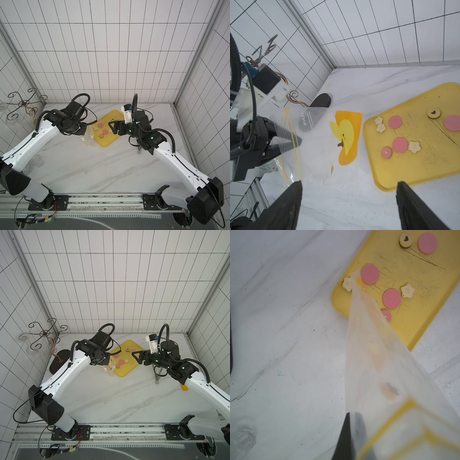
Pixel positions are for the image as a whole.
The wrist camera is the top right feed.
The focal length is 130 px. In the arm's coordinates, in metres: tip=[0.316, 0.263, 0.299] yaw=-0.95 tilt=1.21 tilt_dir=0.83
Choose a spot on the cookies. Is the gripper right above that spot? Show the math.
Cookies: at (400, 145)
Going straight down, the gripper lands at: (410, 217)
Gap right in the image ~ 0.019 m (as if seen from straight overhead; perspective puts the point's pixel left of the landing spot)
Gap up in the image ~ 0.155 m
Image right, in the arm's axes = (cos(yaw), sin(yaw)) = (cos(-0.95), sin(-0.95)) = (0.582, -0.813)
Image up, in the arm's axes = (-sin(yaw), cos(yaw)) = (0.813, 0.582)
Move = gap right * image right + gap up * image up = 0.019 * (0.582, -0.813) + 0.155 * (0.813, 0.582) = (0.137, 0.075) m
Target = tip + move = (0.316, 0.263) + (0.137, 0.075) = (0.453, 0.338) m
Distance to move = sqrt(0.137**2 + 0.075**2) = 0.156 m
Lined up (within 0.02 m)? 0.156 >= 0.02, so no
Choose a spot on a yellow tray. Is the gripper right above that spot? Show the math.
Yellow tray: at (449, 159)
Going straight down, the gripper lands at: (410, 217)
Gap right in the image ~ 0.114 m
Gap up in the image ~ 0.099 m
Image right, in the arm's axes = (cos(yaw), sin(yaw)) = (cos(-0.95), sin(-0.95)) = (0.582, -0.813)
Image up, in the arm's axes = (-sin(yaw), cos(yaw)) = (0.813, 0.582)
Move = gap right * image right + gap up * image up = 0.114 * (0.582, -0.813) + 0.099 * (0.813, 0.582) = (0.147, -0.035) m
Target = tip + move = (0.316, 0.263) + (0.147, -0.035) = (0.463, 0.228) m
Distance to move = sqrt(0.147**2 + (-0.035)**2) = 0.151 m
Lined up (within 0.02 m)? 0.151 >= 0.02, so no
